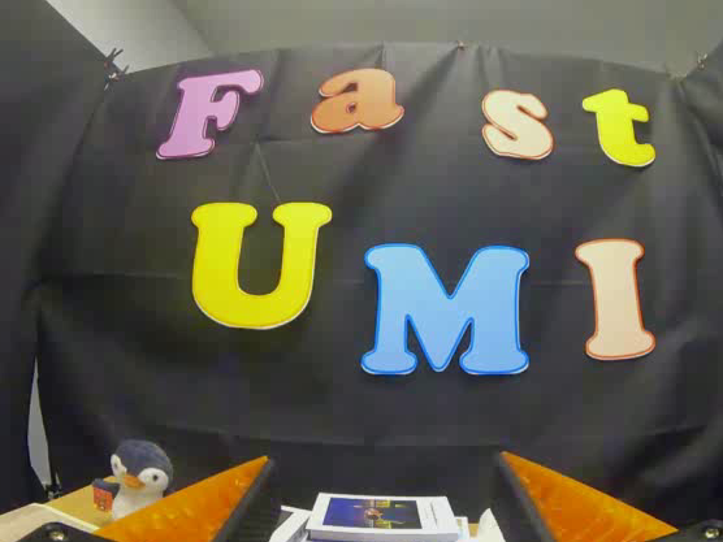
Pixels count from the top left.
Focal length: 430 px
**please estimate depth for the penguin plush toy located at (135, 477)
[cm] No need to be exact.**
52 cm

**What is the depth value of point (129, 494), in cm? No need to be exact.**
53 cm

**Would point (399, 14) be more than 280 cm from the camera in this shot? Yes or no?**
No

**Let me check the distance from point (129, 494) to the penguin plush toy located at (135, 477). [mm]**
51 mm

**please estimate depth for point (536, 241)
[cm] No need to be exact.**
92 cm

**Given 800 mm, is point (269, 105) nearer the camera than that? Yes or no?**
No

